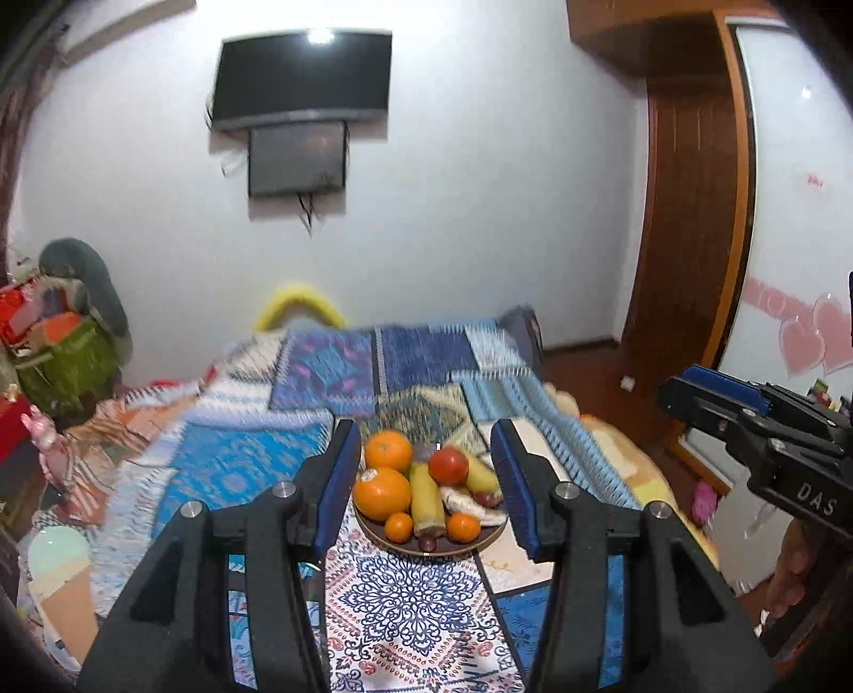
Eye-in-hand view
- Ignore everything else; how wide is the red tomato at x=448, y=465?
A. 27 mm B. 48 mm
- B
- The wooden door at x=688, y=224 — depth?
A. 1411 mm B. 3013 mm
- A
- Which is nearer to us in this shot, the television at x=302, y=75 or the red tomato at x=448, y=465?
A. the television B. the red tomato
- B
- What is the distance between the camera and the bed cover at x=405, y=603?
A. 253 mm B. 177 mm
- A
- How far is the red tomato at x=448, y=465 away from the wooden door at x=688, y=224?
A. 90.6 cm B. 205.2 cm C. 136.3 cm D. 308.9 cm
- B
